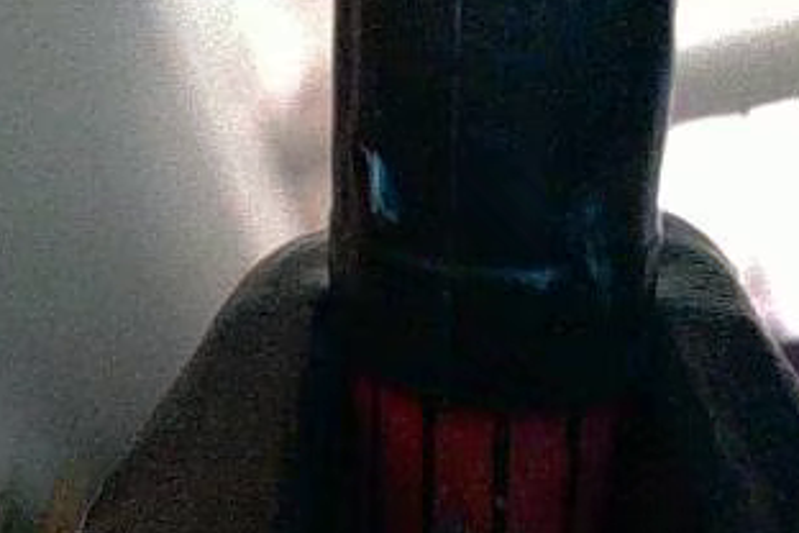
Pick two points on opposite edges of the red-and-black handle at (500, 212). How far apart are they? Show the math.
Real size ~ 2.1 cm
Opposite edges: (334, 208), (657, 216)
Size in pixels = sqrt((657 - 334)**2 + (216 - 208)**2) = 323 px
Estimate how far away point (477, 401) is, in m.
0.067
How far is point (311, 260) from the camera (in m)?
0.079
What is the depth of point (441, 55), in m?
0.063
